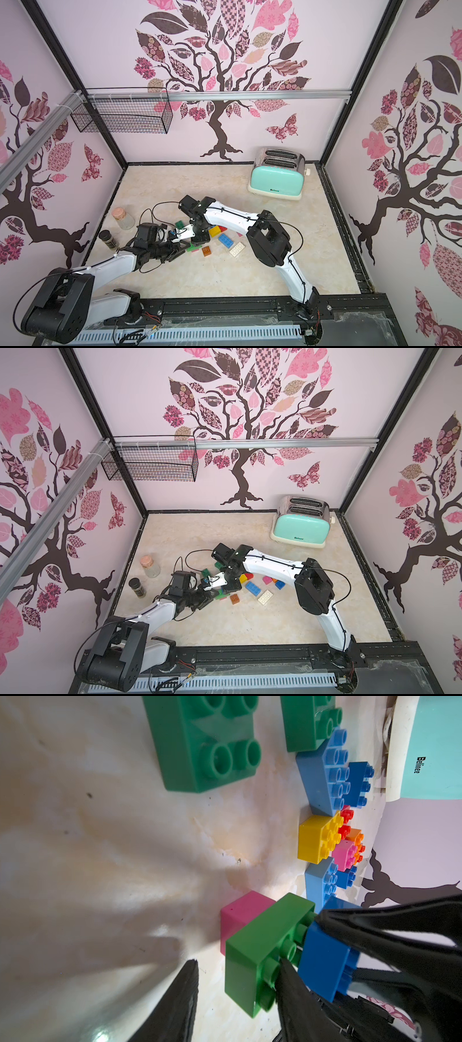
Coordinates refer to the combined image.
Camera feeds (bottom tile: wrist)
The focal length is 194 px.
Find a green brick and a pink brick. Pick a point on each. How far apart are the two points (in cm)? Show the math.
Green brick: at (257, 932), depth ≈ 9.3 cm
Pink brick: at (240, 911), depth ≈ 11.0 cm
Offset across the image ≈ 0.9 cm
Depth offset = 11.0 - 9.3 = 1.7 cm
Straight-line distance = √(offset across the image² + depth offset²) = √(0.9² + 1.7²) = 1.9 cm
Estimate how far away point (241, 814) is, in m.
0.105
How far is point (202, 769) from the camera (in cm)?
5.8
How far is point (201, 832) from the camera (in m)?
0.088
